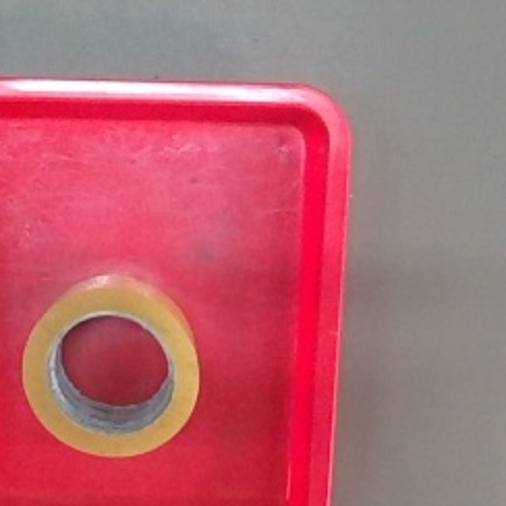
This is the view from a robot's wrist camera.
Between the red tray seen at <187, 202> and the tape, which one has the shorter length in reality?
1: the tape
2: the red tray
1
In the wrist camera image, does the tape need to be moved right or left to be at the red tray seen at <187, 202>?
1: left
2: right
2
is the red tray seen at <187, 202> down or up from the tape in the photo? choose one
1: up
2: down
1
